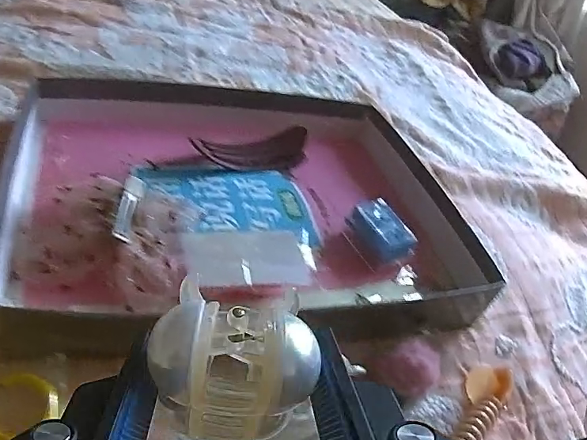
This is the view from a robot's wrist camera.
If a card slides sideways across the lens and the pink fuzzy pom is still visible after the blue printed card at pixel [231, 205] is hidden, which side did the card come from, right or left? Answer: Left
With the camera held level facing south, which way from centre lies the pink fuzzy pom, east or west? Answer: West
